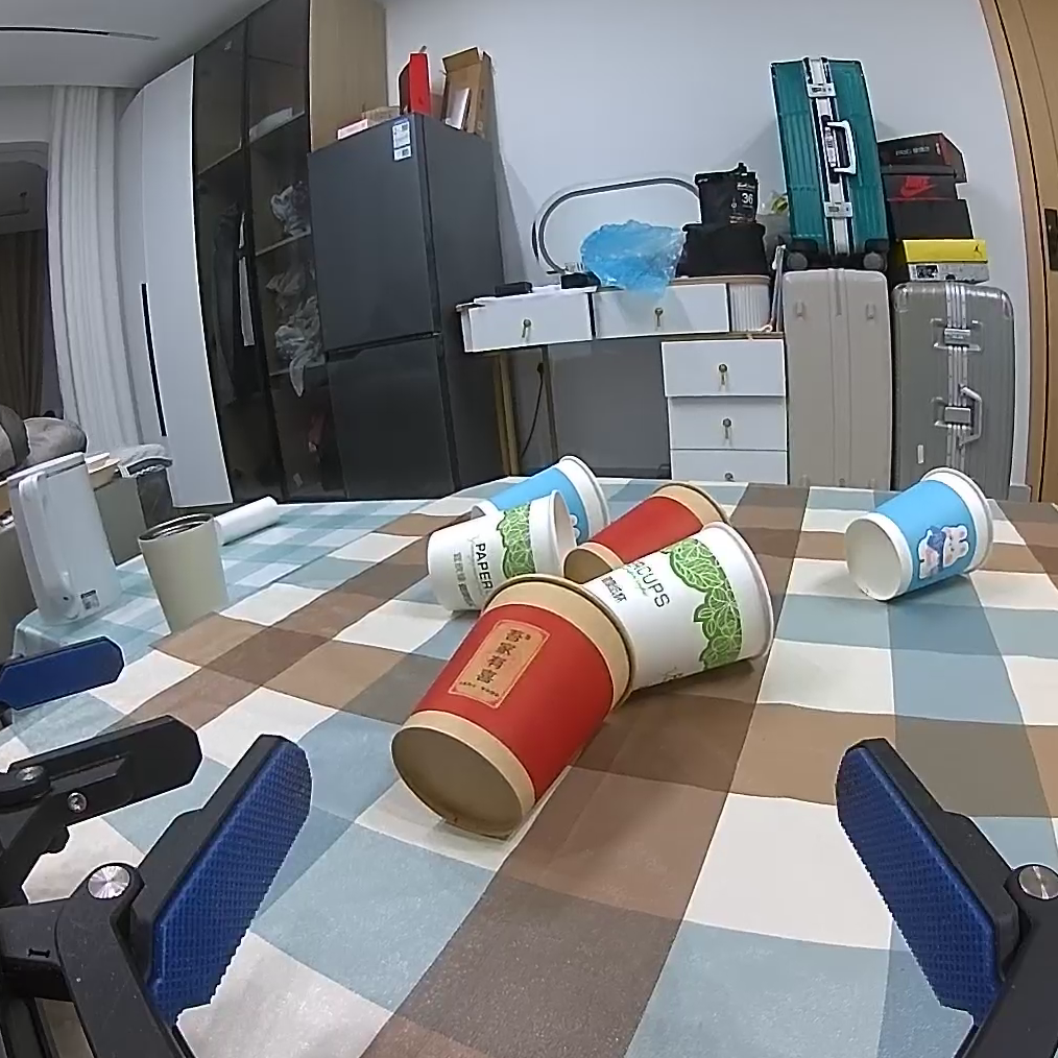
Measured along the camera's axes, the move that sends the beige tumbler at pixel (181, 551) to where the red cup at pixel (540, 669) is comes to 376 mm to the right, 54 mm down and 315 mm back.
the depth move for the fridge at pixel (407, 245) to reach the beige tumbler at pixel (181, 551), relative to the camera, is closer
For the beige tumbler at pixel (181, 551) versus the fridge at pixel (407, 245) in the camera frame, the vertical direction is down.
